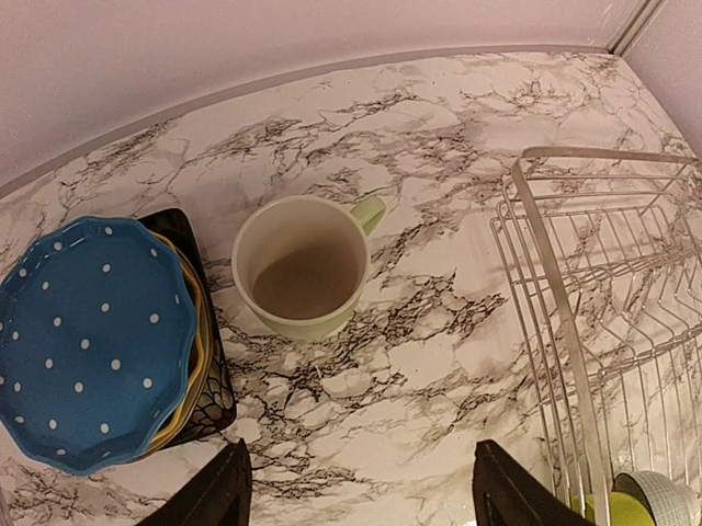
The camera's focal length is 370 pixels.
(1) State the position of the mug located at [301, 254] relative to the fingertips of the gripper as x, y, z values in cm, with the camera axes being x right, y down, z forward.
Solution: (-4.4, -6.5, 18.9)
